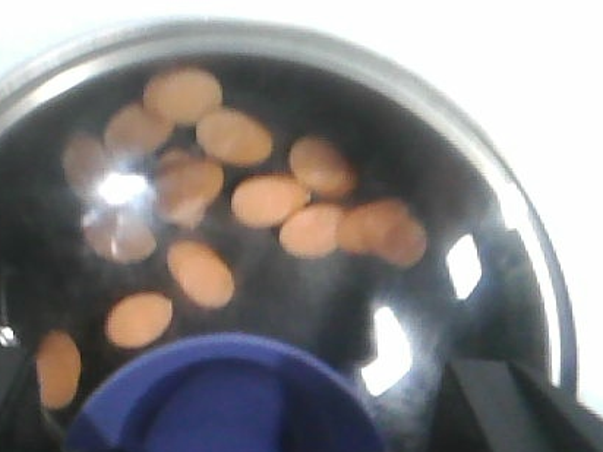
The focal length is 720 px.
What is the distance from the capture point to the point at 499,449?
8.9cm

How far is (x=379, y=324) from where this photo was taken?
9.63 inches

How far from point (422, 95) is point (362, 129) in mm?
22

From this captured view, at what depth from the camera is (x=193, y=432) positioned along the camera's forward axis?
0.398 feet

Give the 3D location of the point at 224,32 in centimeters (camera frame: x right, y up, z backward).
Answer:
(-2.4, 6.0, -22.3)

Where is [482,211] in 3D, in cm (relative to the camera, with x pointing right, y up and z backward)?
(5.7, 0.5, -23.6)

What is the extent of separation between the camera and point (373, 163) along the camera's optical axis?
0.773 ft

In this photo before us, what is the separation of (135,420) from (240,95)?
13.1 cm

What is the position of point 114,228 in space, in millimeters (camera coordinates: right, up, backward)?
(-62, -1, -235)

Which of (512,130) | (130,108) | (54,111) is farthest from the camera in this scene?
(512,130)

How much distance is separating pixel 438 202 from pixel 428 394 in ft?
0.214

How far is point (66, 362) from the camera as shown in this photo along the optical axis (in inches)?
9.47

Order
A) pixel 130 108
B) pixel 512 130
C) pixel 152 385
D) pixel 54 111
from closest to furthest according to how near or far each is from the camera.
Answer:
pixel 152 385 → pixel 54 111 → pixel 130 108 → pixel 512 130

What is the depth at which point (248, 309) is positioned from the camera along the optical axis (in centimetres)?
24.1

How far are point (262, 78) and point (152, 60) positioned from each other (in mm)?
34

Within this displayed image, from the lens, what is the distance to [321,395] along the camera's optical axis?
0.397 feet

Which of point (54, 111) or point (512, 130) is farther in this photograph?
point (512, 130)

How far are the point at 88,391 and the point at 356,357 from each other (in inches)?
3.66

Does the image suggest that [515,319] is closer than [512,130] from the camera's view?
Yes

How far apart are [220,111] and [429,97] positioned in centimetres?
6.7

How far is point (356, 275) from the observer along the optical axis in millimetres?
241

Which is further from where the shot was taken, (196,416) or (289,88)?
(289,88)

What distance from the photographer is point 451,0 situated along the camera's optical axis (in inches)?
9.78
